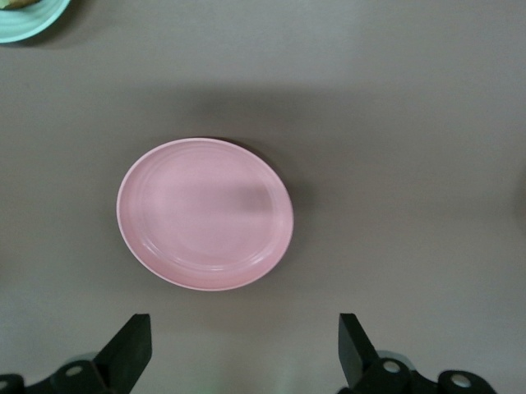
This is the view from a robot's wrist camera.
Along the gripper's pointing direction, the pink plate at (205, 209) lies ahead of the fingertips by 9 inches.
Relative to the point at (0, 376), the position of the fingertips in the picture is higher.
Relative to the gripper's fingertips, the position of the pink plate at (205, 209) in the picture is higher.
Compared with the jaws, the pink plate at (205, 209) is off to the left.
